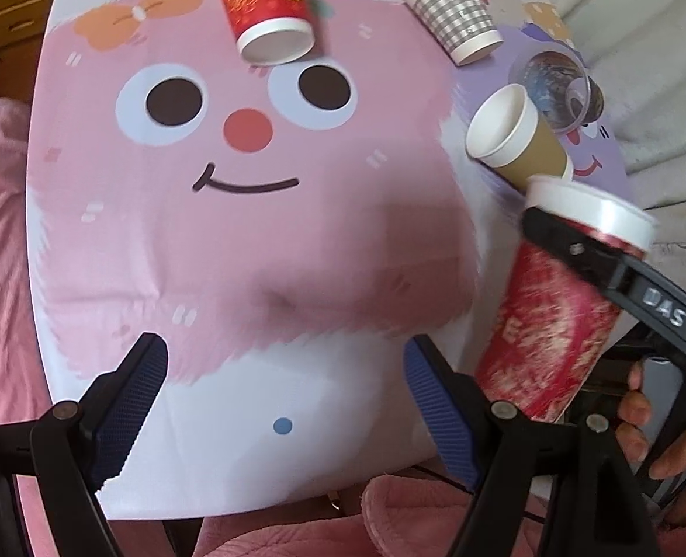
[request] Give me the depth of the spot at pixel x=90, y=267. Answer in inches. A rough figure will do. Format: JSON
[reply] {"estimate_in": 8}
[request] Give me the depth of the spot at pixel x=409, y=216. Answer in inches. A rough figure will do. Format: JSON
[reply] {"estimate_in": 11}
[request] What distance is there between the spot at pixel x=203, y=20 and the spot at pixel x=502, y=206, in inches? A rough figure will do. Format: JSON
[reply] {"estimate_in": 13}
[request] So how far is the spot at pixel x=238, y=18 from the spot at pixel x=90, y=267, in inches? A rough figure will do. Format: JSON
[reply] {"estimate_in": 8}
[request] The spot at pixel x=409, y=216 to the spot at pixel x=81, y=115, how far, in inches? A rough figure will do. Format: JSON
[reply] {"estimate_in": 11}
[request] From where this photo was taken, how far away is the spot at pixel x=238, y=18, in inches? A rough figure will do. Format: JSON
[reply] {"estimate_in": 8}
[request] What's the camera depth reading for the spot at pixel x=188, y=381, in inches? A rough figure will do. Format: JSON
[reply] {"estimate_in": 9}
